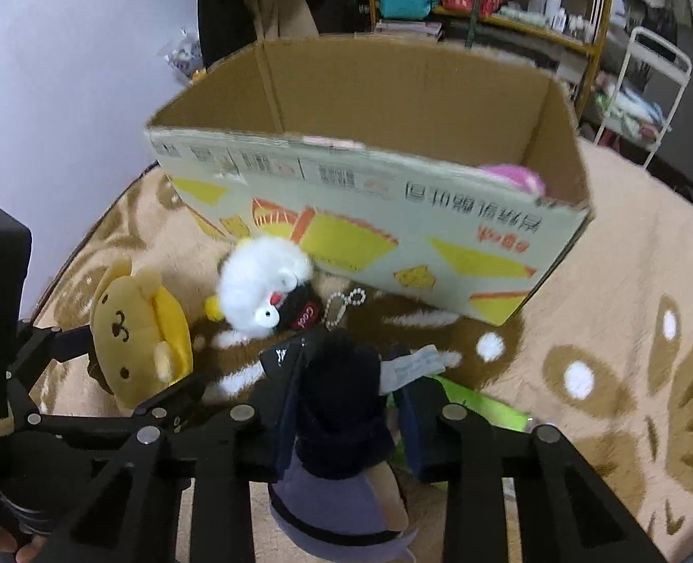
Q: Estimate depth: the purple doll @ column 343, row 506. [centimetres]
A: approx. 9.2 centimeters
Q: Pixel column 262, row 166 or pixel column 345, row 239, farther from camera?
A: pixel column 345, row 239
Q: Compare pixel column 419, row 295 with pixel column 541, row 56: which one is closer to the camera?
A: pixel column 419, row 295
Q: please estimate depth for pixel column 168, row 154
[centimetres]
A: approx. 16.1 centimeters
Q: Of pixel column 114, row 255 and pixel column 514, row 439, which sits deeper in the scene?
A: pixel column 114, row 255
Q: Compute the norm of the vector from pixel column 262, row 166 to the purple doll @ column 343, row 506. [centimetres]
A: approx. 14.8 centimeters
